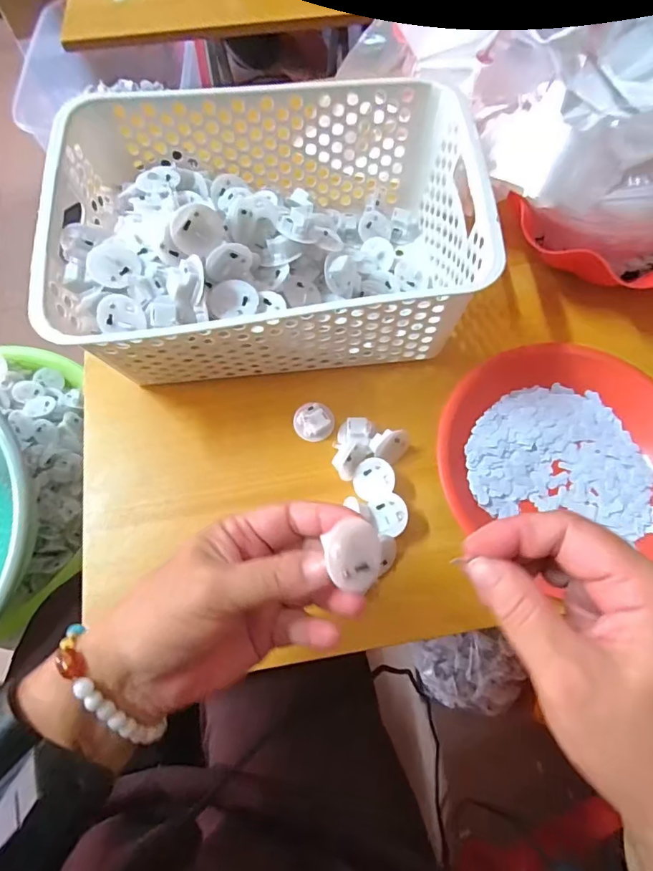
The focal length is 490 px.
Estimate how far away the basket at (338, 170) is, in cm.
39.1
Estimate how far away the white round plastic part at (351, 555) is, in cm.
23.2
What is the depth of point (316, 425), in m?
0.39
